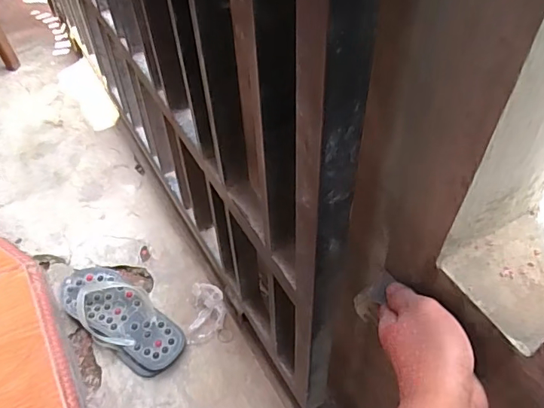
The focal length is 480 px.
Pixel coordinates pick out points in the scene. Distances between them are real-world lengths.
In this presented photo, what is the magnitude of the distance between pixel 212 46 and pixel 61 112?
3.866 ft

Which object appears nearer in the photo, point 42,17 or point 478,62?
point 478,62

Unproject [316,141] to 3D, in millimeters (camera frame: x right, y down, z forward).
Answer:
(30, -42, 323)

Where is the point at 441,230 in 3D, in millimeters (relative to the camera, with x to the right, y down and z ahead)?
(124, 20, 353)

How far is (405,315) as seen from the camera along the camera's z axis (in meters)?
0.370

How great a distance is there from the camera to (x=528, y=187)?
0.370 metres

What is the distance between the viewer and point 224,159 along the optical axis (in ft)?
1.883

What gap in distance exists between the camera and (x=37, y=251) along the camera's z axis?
1.110 meters

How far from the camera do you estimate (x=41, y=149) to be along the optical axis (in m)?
1.364

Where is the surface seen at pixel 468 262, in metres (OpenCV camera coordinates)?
(0.156, 0.046, 0.383)

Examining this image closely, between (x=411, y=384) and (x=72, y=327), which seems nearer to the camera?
(x=411, y=384)

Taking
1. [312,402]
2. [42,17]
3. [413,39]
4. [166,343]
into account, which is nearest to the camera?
[413,39]

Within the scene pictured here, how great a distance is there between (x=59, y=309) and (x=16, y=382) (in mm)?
168

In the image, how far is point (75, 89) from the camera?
1.550 m

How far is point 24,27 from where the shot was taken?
1.814 m

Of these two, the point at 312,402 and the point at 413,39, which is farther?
the point at 312,402

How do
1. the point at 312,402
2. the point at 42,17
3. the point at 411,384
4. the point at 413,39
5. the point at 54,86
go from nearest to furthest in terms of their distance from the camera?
the point at 413,39, the point at 411,384, the point at 312,402, the point at 54,86, the point at 42,17

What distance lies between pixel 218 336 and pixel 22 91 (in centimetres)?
112.4

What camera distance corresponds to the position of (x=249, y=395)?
34.00 inches

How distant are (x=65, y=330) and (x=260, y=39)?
2.686 ft

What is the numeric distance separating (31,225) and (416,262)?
3.358ft

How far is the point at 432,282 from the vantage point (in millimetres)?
400

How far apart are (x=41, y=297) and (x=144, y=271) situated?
0.684 feet
